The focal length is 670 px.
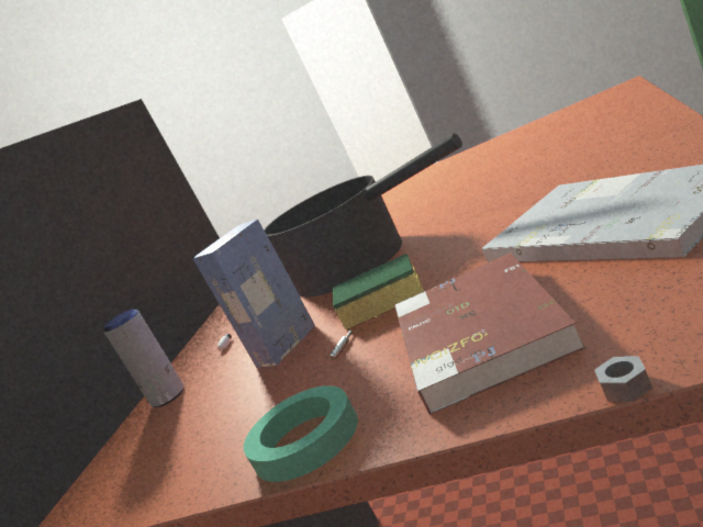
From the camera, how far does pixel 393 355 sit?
2.389 feet

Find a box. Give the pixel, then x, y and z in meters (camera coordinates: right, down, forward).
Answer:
(255, 293), at (-0.123, 0.039, 0.846)

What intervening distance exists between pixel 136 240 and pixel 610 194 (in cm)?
93.8

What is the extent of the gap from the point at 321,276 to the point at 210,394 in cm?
25.3

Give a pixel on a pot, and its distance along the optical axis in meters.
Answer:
(346, 227), 0.990 meters

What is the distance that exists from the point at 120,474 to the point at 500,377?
1.523ft

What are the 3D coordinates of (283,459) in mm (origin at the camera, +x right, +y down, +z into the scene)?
(-60, 173, 587)

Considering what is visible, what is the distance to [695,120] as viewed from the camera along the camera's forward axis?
0.97m

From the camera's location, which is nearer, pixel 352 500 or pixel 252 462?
pixel 352 500

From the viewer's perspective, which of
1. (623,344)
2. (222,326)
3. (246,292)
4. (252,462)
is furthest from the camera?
(222,326)

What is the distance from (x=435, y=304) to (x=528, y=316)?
13.7 cm

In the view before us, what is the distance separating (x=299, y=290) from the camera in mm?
1062

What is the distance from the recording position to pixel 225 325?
1119mm

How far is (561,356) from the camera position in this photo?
0.58m

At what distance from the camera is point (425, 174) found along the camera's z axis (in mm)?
1458

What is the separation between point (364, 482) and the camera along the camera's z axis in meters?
0.56

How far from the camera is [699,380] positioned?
478mm

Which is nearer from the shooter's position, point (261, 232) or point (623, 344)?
point (623, 344)

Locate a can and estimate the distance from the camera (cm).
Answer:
(144, 358), 88.4 cm

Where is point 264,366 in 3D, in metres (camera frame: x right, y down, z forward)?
(-0.114, 0.134, 0.867)
